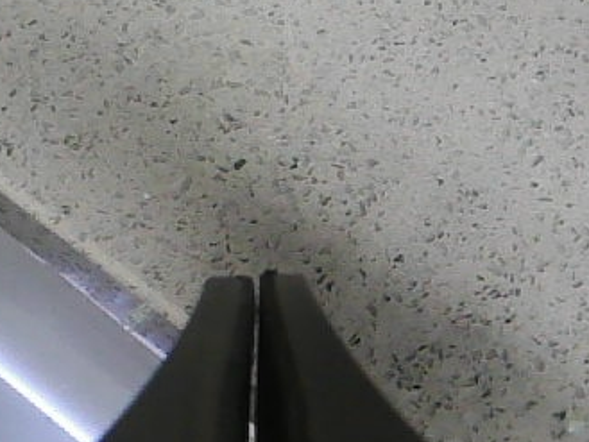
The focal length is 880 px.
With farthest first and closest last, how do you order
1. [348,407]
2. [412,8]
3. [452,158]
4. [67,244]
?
1. [412,8]
2. [452,158]
3. [67,244]
4. [348,407]

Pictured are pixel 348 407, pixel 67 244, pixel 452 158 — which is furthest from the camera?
pixel 452 158

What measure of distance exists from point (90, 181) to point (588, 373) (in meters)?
0.133

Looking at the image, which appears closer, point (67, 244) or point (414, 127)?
point (67, 244)

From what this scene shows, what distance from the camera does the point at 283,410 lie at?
0.085m

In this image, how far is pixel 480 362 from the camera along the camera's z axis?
8.77 inches

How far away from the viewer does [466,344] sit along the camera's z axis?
0.224 metres

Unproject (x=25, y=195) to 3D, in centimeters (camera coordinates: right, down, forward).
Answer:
(-6.8, -0.6, 22.2)

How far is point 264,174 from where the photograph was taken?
0.770 feet

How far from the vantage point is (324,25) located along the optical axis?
0.846ft

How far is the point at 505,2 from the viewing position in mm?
270

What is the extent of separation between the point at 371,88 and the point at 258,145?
0.038 meters

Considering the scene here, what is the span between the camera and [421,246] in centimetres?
23.3

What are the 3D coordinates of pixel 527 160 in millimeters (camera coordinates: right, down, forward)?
(64, -17, 247)

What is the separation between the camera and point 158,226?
0.737 ft

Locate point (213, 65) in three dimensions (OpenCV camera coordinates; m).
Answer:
(-0.023, -0.044, 0.248)

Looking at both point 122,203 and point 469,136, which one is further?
point 469,136

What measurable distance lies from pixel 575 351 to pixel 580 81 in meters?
0.081

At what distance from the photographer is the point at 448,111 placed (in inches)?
9.86

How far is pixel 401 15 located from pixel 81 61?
3.80 inches

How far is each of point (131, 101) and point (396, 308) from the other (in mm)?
90

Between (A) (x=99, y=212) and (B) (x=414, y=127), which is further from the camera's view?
(B) (x=414, y=127)
